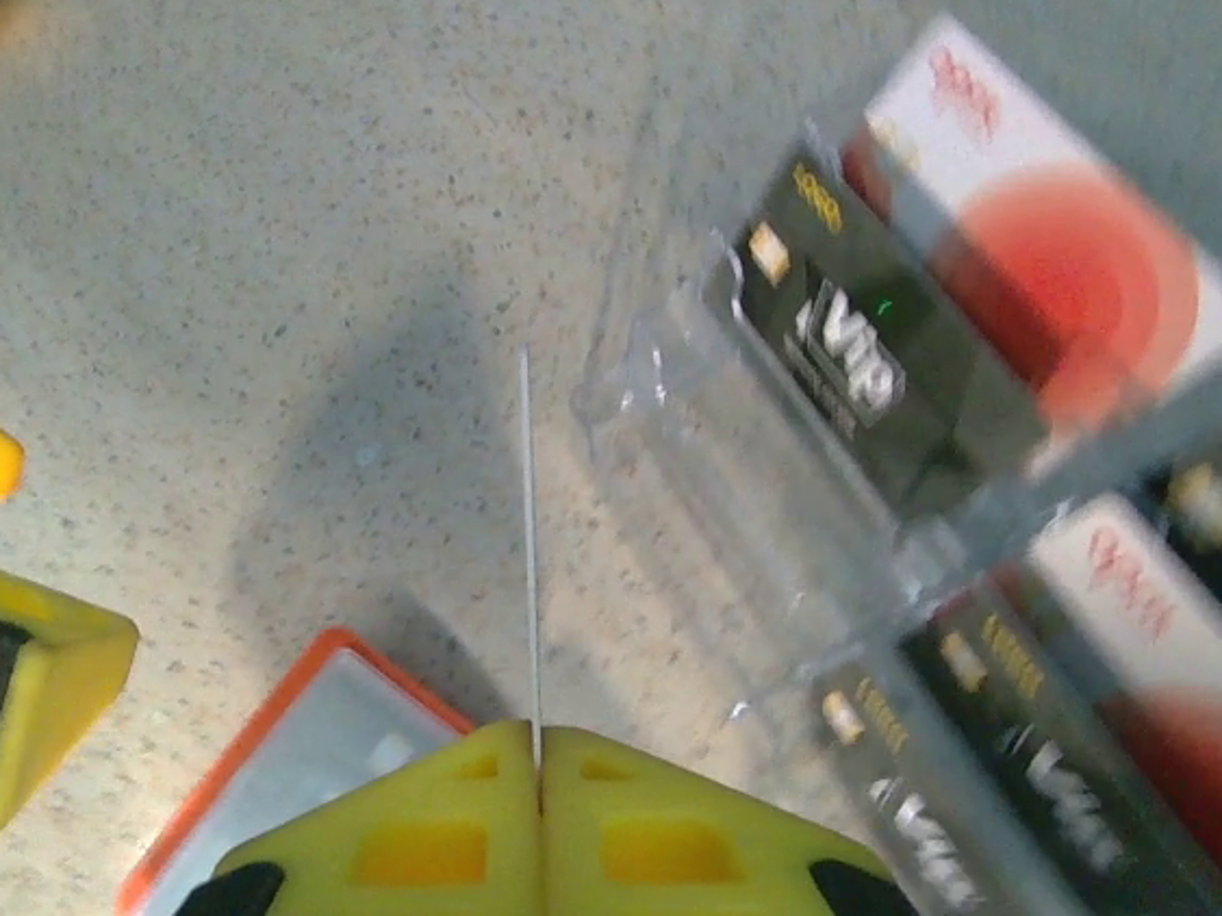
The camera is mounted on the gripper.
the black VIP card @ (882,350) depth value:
19.1 cm
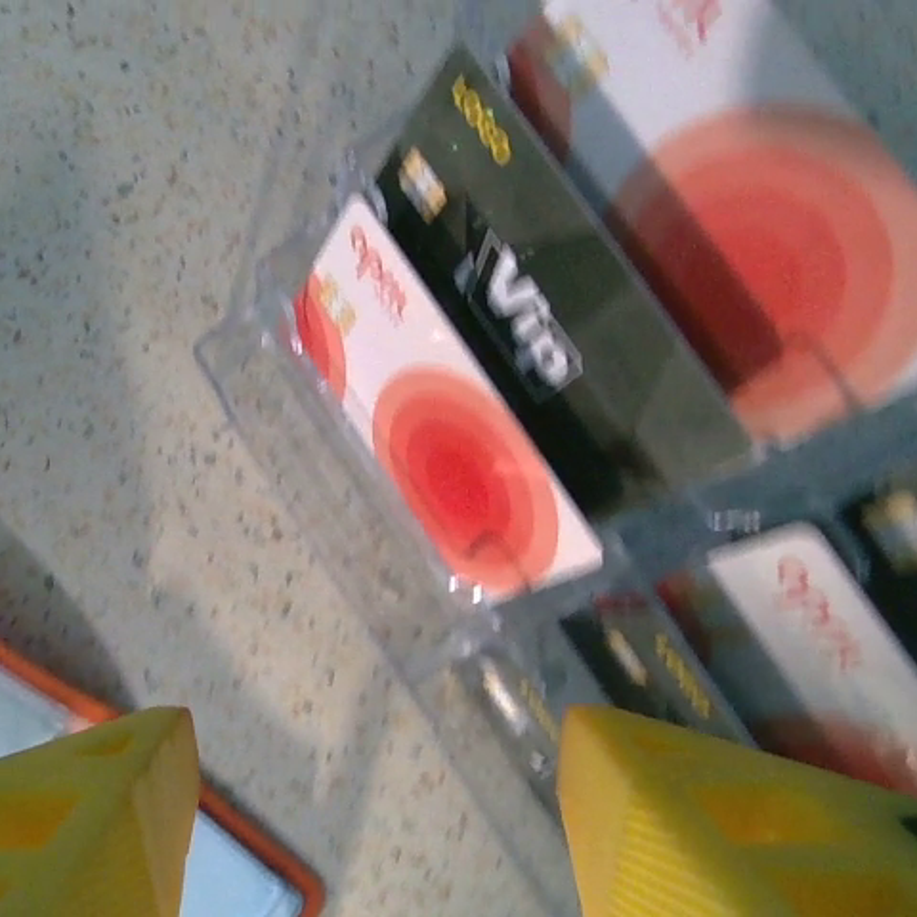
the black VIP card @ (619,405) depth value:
13.2 cm
